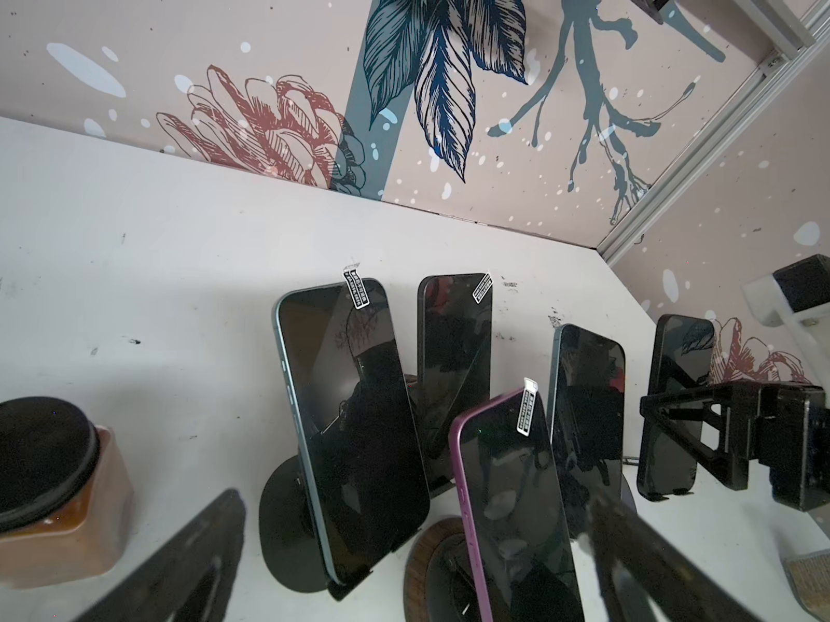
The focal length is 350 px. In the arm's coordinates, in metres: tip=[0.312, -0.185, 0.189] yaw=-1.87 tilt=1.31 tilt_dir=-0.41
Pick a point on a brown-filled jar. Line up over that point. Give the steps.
Brown-filled jar: pixel (26, 486)
Going straight down, the gripper lands at: (290, 616)
Offset right in the picture: about -0.112 m
Offset up in the picture: about 0.015 m
Picture right, in the arm's axes = (cos(yaw), sin(yaw)) = (cos(-1.87), sin(-1.87)) = (-0.295, -0.956)
Picture up, in the arm's axes = (-sin(yaw), cos(yaw)) = (0.956, -0.295)
Move = offset right * picture right + offset up * picture up = -0.112 * (-0.295, -0.956) + 0.015 * (0.956, -0.295) = (0.047, 0.103) m
New position = tip + move = (0.312, -0.185) + (0.047, 0.103) = (0.359, -0.082) m
Distance to move = sqrt(0.047^2 + 0.103^2) = 0.113 m
Lined up to begin with (within 0.02 m)? 0.113 >= 0.02, so no
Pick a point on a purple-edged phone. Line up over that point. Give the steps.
Purple-edged phone: pixel (499, 437)
Going straight down, the gripper lands at: (290, 616)
Offset right in the picture: about 0.074 m
Offset up in the picture: about 0.056 m
Picture right, in the arm's axes = (cos(yaw), sin(yaw)) = (cos(-1.87), sin(-1.87)) = (-0.295, -0.956)
Picture up, in the arm's axes = (-sin(yaw), cos(yaw)) = (0.956, -0.295)
Move = offset right * picture right + offset up * picture up = 0.074 * (-0.295, -0.956) + 0.056 * (0.956, -0.295) = (0.032, -0.087) m
New position = tip + move = (0.312, -0.185) + (0.032, -0.087) = (0.344, -0.272) m
Distance to move = sqrt(0.032^2 + (-0.087)^2) = 0.093 m
Lined up to begin with (within 0.02 m)? 0.093 >= 0.02, so no
